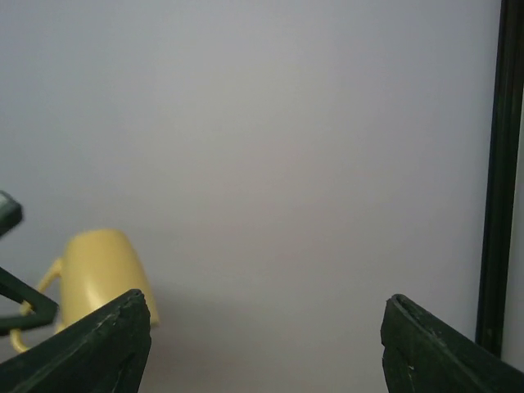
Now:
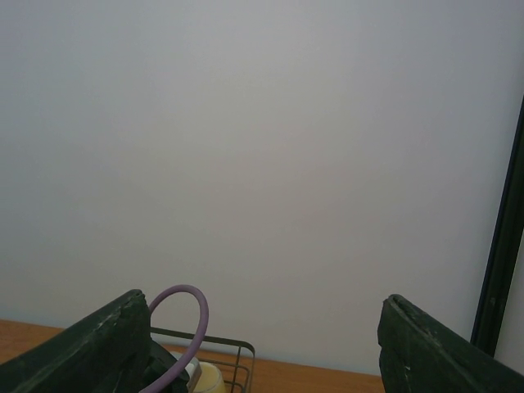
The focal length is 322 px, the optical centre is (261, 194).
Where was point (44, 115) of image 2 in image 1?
[13, 173]
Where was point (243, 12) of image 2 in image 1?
[217, 63]
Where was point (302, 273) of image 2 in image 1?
[294, 320]
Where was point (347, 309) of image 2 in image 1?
[344, 355]
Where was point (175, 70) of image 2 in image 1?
[151, 121]
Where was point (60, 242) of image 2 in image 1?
hidden
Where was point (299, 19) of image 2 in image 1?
[272, 67]
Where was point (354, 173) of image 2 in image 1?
[339, 213]
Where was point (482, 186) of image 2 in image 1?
[464, 217]
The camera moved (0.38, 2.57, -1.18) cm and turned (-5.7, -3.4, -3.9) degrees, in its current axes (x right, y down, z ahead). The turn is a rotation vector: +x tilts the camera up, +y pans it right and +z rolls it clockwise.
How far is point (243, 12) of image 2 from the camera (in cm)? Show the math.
Same point in image 1: (217, 63)
Lens distortion: small
Without the rotation = (217, 63) rotated by (5.7, 3.4, 3.9) degrees = (245, 23)
Disparity in y = 23 − 12 = 11 px
Pixels from centre = 23 − 194 = -171 px
Depth = (focal length × move down − pixels from centre × move ahead) / disparity = (322 × 2.57 − (-171) × (-1.18)) / 11 = (827.54 − 201.78) / 11 = 625.76 / 11 = 56.9 cm
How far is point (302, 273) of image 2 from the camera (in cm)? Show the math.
Same point in image 1: (294, 320)
Lens distortion: small
Without the rotation = (294, 320) rotated by (5.7, 3.4, 3.9) degrees = (305, 288)
Disparity in y = 288 − 273 = 15 px
Pixels from centre = 288 − 194 = 94 px
Depth = (focal length × move down − pixels from centre × move ahead) / disparity = (322 × 2.57 − 94 × (-1.18)) / 15 = (827.54 − (-110.92)) / 15 = 938.46 / 15 = 62.6 cm
